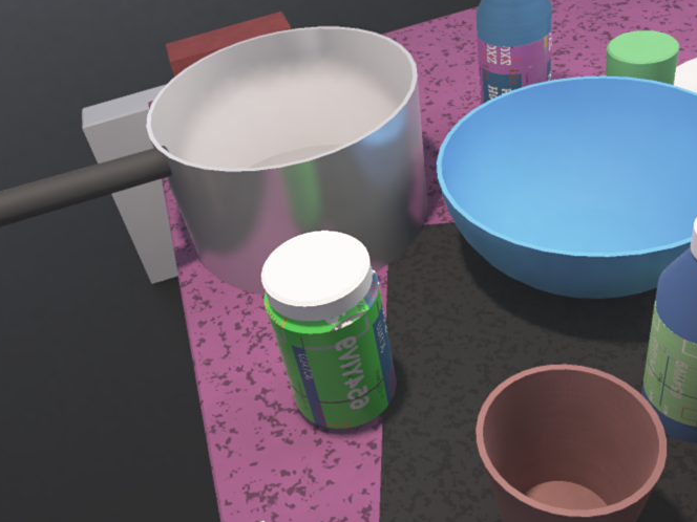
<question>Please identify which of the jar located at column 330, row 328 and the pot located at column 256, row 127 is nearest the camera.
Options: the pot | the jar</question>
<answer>the jar</answer>
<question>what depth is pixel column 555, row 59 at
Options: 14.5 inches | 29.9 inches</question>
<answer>29.9 inches</answer>
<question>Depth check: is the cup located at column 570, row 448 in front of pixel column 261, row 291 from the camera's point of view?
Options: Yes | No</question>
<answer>Yes</answer>
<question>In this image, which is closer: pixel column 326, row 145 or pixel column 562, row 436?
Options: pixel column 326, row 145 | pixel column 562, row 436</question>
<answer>pixel column 562, row 436</answer>
